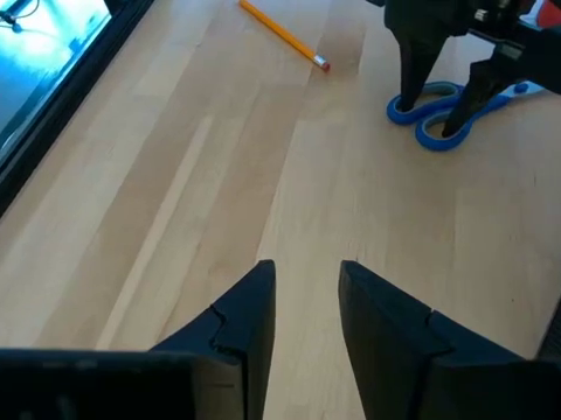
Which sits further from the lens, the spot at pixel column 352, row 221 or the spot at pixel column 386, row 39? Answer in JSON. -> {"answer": "spot at pixel column 386, row 39"}
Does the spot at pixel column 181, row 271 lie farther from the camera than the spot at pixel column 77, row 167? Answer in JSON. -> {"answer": false}
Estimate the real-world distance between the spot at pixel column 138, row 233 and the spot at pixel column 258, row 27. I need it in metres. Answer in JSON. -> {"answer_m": 0.290}
